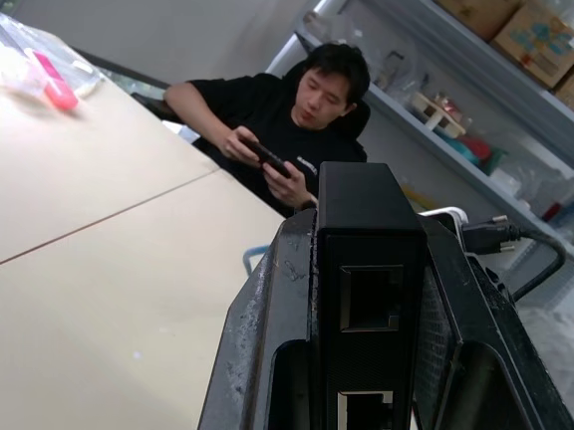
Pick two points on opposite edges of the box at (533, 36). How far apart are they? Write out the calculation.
Physical size ≈ 28.1 cm
Edge pixels: (511, 18), (571, 68)
Size in pixels = √((571 − 511)² + (68 − 18)²) = 78 px
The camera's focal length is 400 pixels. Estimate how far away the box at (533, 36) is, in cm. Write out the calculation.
Distance = focal length × physical size / size in pixels = 400 × 28.1 / 78 = 144.1 cm
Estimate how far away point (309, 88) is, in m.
1.080
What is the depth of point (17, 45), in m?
0.497
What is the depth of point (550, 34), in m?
1.395
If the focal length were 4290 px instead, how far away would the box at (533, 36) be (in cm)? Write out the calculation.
Distance = focal length × physical size / size in pixels = 4290 × 28.1 / 78 = 1545.5 cm
